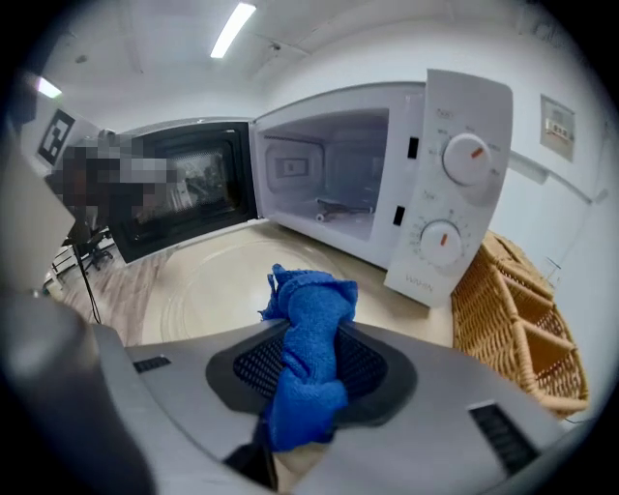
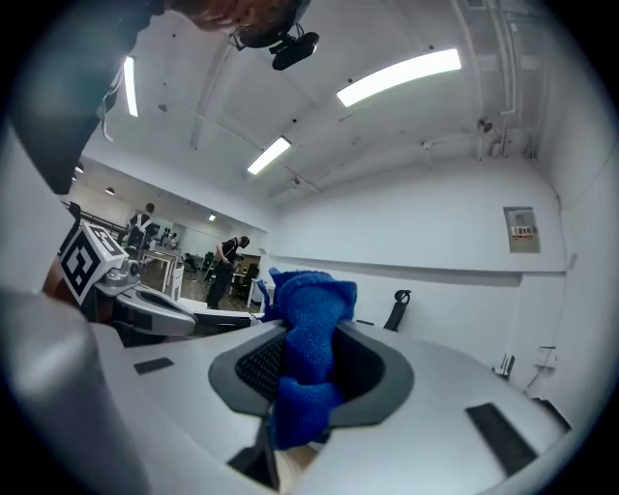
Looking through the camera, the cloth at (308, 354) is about 78 mm away.
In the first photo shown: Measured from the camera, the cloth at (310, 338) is 81 mm away.
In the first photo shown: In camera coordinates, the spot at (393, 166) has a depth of 148 mm.
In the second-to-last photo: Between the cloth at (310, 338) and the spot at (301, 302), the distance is 25 mm.
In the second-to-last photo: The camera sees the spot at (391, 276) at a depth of 177 mm.
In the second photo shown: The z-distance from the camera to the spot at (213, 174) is 3133 mm.
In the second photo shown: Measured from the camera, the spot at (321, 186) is 3093 mm away.
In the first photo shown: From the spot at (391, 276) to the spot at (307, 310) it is 138 mm.
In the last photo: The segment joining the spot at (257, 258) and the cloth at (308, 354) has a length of 4905 mm.
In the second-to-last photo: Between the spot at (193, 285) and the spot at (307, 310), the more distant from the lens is the spot at (193, 285).
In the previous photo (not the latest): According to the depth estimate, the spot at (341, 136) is 367 mm from the camera.
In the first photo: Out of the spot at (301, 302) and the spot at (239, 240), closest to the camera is the spot at (301, 302).
